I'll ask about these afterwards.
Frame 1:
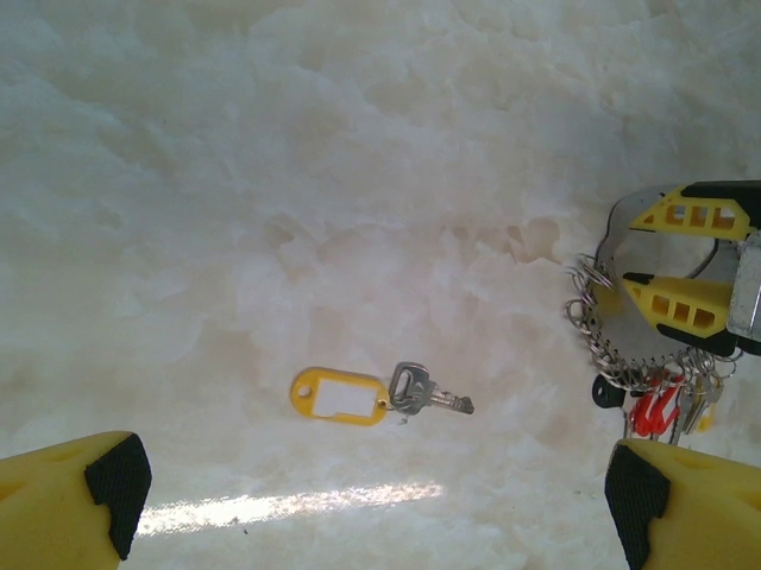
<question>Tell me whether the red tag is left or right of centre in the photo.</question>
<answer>right</answer>
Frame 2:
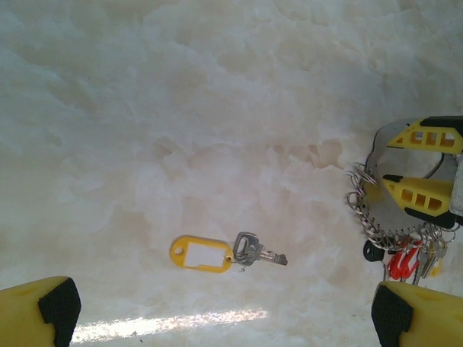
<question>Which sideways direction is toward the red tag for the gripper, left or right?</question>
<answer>right</answer>
